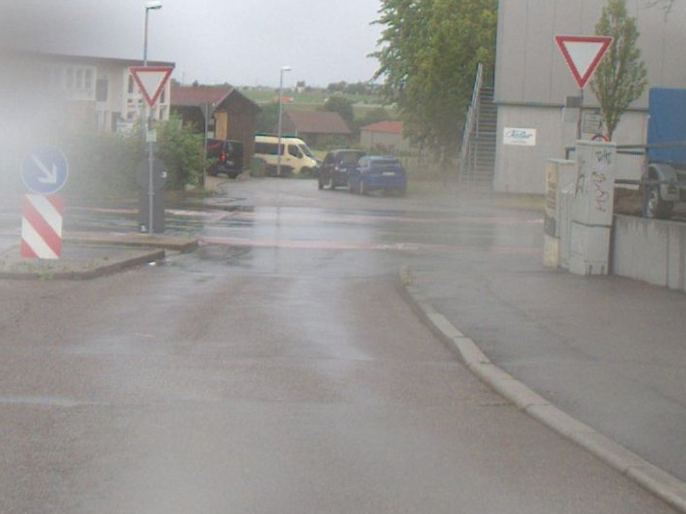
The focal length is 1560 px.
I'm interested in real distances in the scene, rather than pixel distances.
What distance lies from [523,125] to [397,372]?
4939 centimetres

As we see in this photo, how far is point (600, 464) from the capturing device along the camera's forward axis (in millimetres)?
8179

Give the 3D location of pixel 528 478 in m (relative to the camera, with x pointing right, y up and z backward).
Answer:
(0.90, -1.03, -7.84)

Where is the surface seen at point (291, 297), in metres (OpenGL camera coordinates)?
(-0.56, -0.41, -16.75)

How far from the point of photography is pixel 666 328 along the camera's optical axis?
44.0 ft

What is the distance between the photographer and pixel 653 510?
7.07m

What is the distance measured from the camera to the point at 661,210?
19497 millimetres

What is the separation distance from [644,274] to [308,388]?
8877 mm

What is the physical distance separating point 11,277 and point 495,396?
32.0 feet

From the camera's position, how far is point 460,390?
1066cm

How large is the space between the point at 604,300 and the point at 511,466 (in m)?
7.85

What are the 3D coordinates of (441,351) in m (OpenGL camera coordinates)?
(0.78, -0.71, -12.61)

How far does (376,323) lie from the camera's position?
14.3m

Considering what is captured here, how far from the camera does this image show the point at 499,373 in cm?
1120

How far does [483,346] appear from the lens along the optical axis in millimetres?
12301

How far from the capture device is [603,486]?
7566 mm

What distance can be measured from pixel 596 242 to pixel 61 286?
21.9 feet
